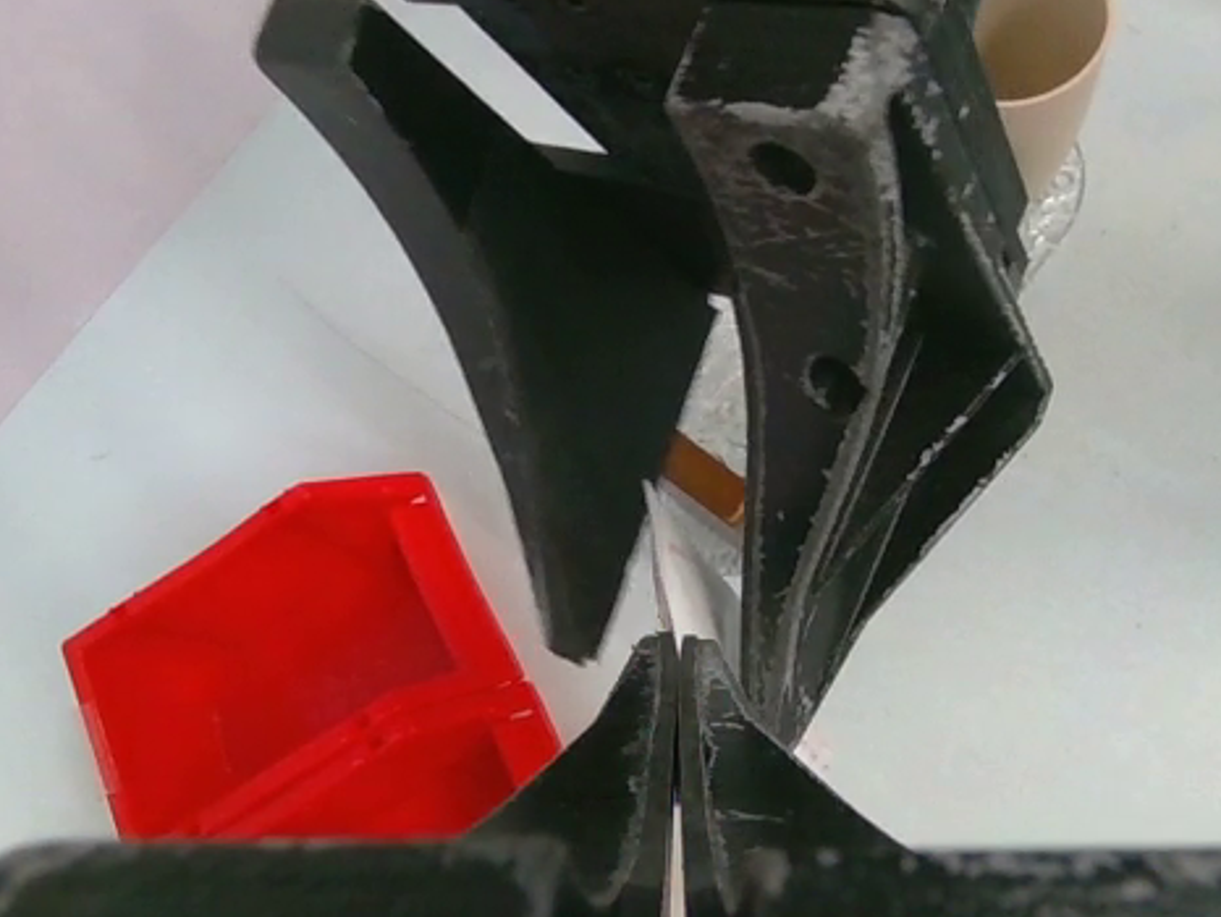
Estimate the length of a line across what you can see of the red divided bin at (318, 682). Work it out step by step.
True size ≈ 18.2 cm
Edges: (109, 795), (486, 605)
Apparent size = √((486 - 109)² + (795 - 605)²) = 422 px
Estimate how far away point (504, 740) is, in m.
0.452
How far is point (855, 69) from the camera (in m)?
0.099
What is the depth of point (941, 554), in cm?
47.4
